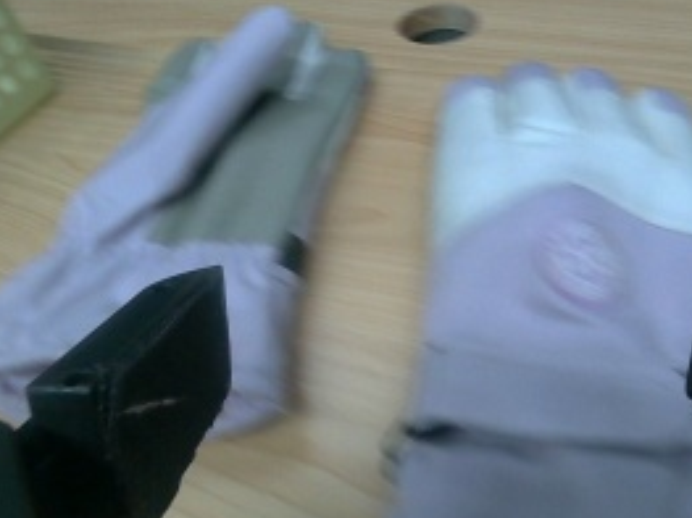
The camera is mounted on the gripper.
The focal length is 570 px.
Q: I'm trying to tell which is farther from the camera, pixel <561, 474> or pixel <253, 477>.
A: pixel <253, 477>
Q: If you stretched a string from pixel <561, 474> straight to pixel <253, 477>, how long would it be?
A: 9.9 centimetres
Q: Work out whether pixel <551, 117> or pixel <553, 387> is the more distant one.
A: pixel <551, 117>
